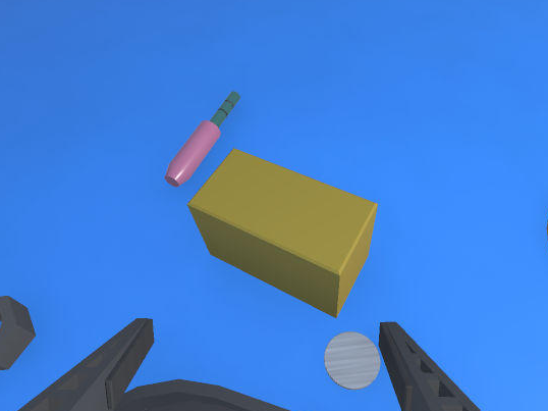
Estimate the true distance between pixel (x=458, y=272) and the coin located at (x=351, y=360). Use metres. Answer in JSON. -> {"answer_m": 0.059}
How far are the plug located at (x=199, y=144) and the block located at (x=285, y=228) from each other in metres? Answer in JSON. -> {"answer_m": 0.091}
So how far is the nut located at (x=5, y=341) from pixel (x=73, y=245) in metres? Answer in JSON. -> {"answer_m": 0.051}
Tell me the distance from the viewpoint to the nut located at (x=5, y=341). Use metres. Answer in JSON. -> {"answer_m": 0.159}
